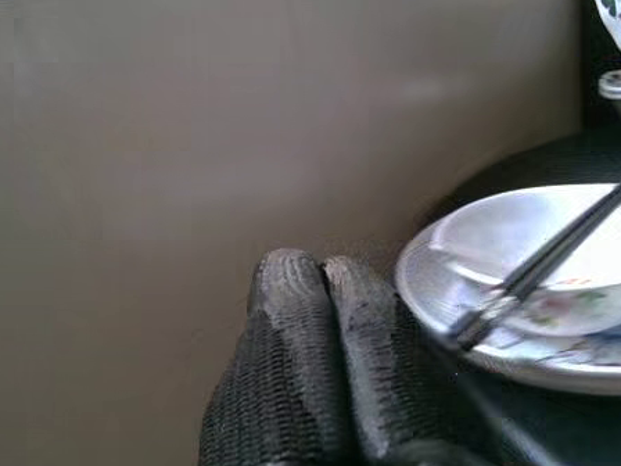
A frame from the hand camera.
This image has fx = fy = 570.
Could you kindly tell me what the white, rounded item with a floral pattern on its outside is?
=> A bowl
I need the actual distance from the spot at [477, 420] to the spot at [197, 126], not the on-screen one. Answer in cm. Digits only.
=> 30.3
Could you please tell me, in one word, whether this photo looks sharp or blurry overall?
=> Blurry
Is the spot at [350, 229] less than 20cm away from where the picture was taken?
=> No
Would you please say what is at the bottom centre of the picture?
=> Dark, ribbed gripper fingertips
